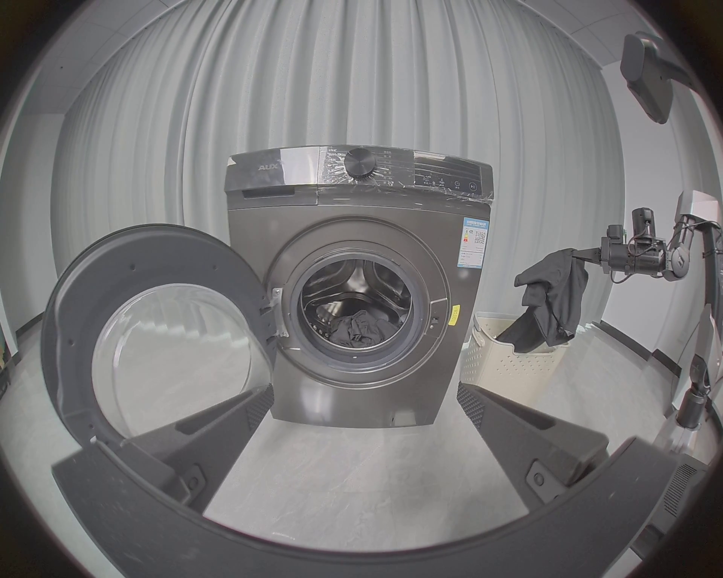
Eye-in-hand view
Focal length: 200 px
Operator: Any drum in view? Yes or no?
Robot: yes
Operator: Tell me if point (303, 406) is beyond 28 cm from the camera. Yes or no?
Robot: yes
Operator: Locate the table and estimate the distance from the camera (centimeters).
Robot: I'd need a view that shows the table, and this one doesn't.
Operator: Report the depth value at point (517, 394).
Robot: roughly 59.1 cm
